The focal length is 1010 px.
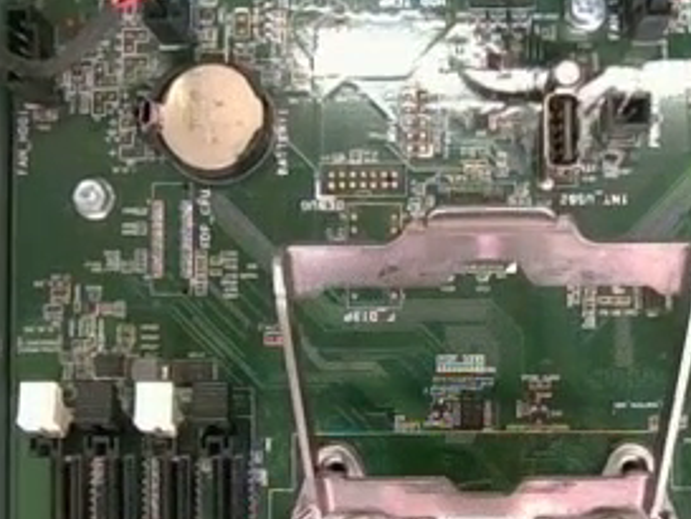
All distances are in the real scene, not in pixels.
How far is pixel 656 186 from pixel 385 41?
0.06m

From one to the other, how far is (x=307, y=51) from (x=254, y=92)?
0.01 m

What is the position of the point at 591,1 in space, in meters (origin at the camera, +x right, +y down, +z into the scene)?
(0.047, -0.049, 0.194)

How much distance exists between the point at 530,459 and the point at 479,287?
0.110 feet

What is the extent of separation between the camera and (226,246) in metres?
0.20

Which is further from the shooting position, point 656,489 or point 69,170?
point 69,170

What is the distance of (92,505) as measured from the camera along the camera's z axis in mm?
191

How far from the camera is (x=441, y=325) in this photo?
0.19 meters

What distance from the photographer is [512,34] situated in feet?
0.64

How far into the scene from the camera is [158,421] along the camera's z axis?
0.572ft

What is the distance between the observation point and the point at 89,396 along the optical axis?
17.8 cm

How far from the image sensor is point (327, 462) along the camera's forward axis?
187mm

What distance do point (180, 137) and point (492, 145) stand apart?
2.29 inches

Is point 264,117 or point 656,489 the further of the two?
point 264,117

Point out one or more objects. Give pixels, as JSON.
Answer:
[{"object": "cpu cover", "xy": [494, 251]}]

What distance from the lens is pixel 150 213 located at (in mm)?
198

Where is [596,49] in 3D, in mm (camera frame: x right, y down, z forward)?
(48, -40, 194)
